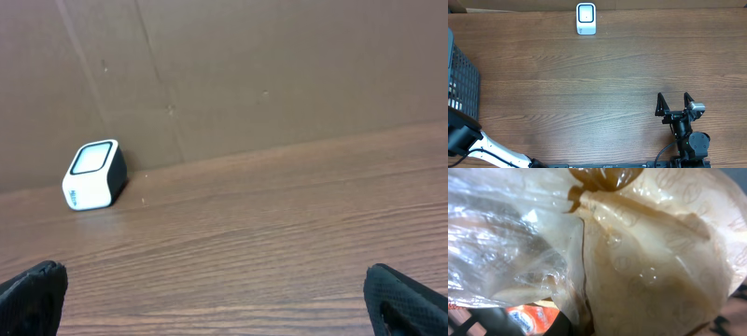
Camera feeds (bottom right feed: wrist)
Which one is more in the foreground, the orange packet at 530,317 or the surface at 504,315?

The orange packet at 530,317

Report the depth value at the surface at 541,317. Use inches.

About 6.9 inches

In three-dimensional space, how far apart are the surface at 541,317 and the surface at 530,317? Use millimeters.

About 14 millimeters

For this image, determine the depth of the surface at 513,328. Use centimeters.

About 21.2 centimeters

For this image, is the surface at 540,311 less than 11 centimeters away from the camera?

No

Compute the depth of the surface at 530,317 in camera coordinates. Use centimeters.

About 17.7 centimeters

